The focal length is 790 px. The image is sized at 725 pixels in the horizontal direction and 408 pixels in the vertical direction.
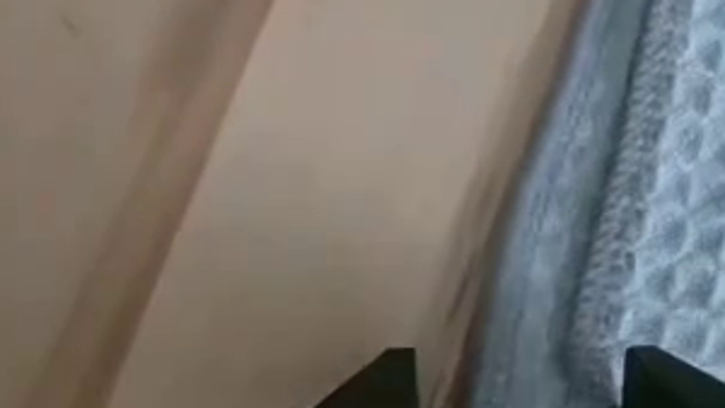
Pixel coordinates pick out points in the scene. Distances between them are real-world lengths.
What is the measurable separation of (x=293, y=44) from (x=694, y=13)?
6.5cm

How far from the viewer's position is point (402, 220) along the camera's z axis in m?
0.12

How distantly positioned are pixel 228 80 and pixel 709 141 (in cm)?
7.5

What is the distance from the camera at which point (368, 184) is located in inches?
4.64

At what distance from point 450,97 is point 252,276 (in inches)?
1.59

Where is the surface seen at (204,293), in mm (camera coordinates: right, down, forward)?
(-22, 13, 112)

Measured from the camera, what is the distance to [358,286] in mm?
114

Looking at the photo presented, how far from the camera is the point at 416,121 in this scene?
0.12m

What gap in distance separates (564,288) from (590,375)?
1.3 centimetres

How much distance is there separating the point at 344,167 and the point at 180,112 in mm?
25

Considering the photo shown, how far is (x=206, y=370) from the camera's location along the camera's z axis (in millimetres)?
109

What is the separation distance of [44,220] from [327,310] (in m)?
0.04

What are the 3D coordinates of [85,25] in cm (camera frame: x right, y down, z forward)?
(-3.9, -2.5, 11.8)

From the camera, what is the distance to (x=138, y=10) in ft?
0.39

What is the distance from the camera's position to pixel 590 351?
0.11 metres

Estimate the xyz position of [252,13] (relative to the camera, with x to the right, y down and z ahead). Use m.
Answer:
(-0.016, -0.028, 0.121)

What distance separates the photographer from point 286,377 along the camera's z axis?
110 millimetres

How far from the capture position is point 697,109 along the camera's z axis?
12.3cm
